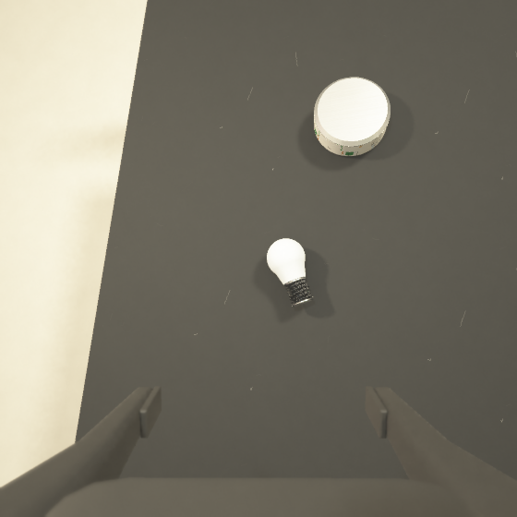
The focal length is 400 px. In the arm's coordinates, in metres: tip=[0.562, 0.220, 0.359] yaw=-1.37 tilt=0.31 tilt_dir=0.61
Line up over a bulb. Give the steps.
Bulb: at (290, 269)
Spot straight below the gripper: (297, 351)
Offset right in the image: about -0.005 m
Offset up in the image: about 0.088 m
Image right, in the arm's axes = (cos(yaw), sin(yaw)) = (cos(-1.37), sin(-1.37)) = (0.199, -0.980)
Image up, in the arm's axes = (-sin(yaw), cos(yaw)) = (0.980, 0.199)
Move = offset right * image right + offset up * image up = -0.005 * (0.199, -0.980) + 0.088 * (0.980, 0.199) = (0.085, 0.022) m
New position = tip + move = (0.562, 0.220) + (0.085, 0.022) = (0.647, 0.242) m
Length of the move = sqrt(0.085^2 + 0.022^2) = 0.088 m
Lined up before the move (within 0.02 m)? 0.088 >= 0.02, so no
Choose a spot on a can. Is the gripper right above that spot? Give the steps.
Can: at (351, 116)
Spot straight below the gripper: (297, 351)
Offset right in the image: about 0.065 m
Offset up in the image: about 0.259 m
Image right, in the arm's axes = (cos(yaw), sin(yaw)) = (cos(-1.37), sin(-1.37)) = (0.199, -0.980)
Image up, in the arm's axes = (-sin(yaw), cos(yaw)) = (0.980, 0.199)
Move = offset right * image right + offset up * image up = 0.065 * (0.199, -0.980) + 0.259 * (0.980, 0.199) = (0.267, -0.012) m
New position = tip + move = (0.562, 0.220) + (0.267, -0.012) = (0.829, 0.208) m
Length of the move = sqrt(0.267^2 + (-0.012)^2) = 0.267 m
Lined up (within 0.02 m)? 0.267 >= 0.02, so no
